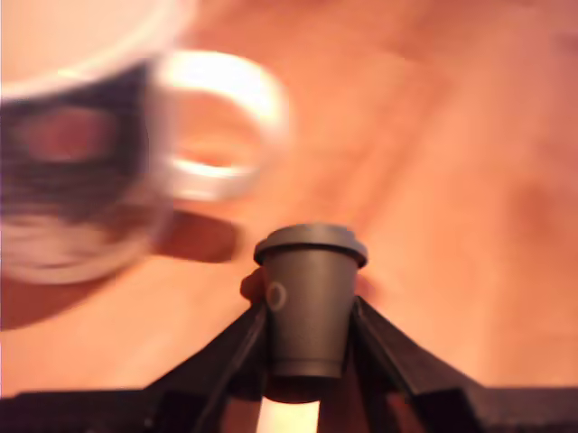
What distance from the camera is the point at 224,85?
0.096m

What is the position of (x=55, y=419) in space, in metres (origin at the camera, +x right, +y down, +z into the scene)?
(-0.031, 0.027, 0.055)

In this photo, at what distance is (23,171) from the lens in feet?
0.272

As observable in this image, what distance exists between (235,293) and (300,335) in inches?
1.56

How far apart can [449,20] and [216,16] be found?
15.3cm

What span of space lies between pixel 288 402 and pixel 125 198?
7.6cm

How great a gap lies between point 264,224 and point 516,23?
0.810 ft

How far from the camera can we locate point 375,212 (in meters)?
0.171

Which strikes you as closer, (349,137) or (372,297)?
(372,297)

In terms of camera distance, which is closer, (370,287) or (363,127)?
(370,287)

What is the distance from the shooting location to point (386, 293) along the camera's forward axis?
149 mm

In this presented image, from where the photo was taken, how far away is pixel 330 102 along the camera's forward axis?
209mm

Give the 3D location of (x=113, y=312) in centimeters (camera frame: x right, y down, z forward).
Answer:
(-5.6, 3.1, 13.2)

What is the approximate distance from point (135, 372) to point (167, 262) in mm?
37

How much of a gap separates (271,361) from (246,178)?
52 millimetres

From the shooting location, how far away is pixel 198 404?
0.072 metres

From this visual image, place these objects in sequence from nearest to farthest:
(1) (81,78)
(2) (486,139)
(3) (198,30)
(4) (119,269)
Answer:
(1) (81,78) < (4) (119,269) < (2) (486,139) < (3) (198,30)

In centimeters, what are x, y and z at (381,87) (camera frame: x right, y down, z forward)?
(5.0, -7.0, 22.1)

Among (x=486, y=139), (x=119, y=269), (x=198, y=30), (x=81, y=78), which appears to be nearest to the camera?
(x=81, y=78)

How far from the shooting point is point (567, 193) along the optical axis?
0.192 meters

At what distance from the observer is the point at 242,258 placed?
0.150m

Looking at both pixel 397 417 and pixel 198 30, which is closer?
pixel 397 417

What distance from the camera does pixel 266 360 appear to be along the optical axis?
0.117 meters
